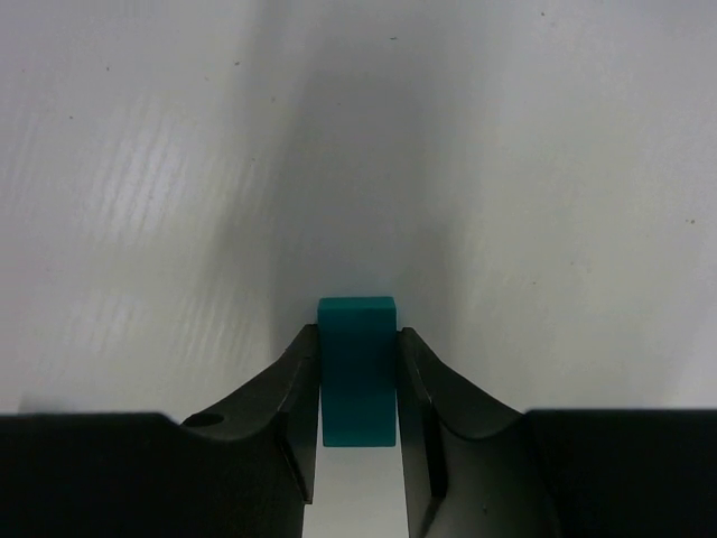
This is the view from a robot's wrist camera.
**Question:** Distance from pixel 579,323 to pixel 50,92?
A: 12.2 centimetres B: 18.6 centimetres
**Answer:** B: 18.6 centimetres

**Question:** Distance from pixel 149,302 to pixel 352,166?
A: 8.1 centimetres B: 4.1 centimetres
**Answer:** A: 8.1 centimetres

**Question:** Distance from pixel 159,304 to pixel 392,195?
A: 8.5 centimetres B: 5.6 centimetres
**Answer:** A: 8.5 centimetres

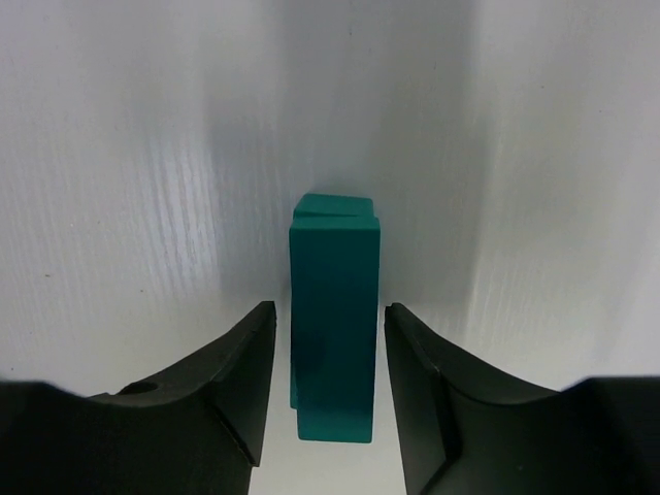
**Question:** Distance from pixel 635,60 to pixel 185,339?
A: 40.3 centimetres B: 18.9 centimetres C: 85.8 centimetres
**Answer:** B: 18.9 centimetres

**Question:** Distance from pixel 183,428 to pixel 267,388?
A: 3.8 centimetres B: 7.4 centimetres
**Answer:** B: 7.4 centimetres

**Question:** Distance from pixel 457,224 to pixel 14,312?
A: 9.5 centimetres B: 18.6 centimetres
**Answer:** B: 18.6 centimetres

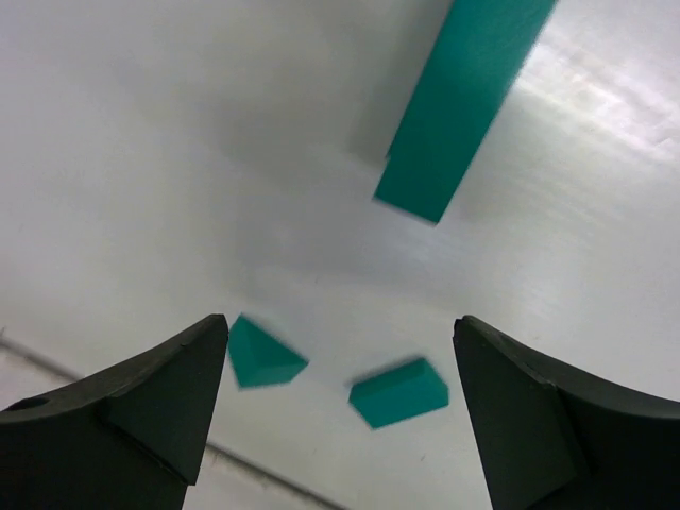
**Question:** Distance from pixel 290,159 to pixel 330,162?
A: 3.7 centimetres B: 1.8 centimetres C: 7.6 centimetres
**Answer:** B: 1.8 centimetres

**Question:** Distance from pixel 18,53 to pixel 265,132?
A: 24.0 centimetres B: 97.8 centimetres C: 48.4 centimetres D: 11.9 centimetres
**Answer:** D: 11.9 centimetres

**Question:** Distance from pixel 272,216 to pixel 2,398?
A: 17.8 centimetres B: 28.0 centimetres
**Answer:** B: 28.0 centimetres

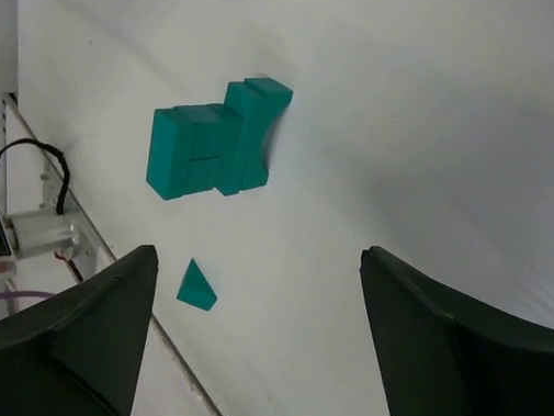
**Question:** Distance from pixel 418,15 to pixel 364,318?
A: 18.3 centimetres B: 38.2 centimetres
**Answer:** A: 18.3 centimetres

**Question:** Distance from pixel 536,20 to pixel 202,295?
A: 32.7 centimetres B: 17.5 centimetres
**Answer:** A: 32.7 centimetres

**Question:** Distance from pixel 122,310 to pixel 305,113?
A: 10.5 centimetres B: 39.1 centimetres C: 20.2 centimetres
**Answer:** C: 20.2 centimetres

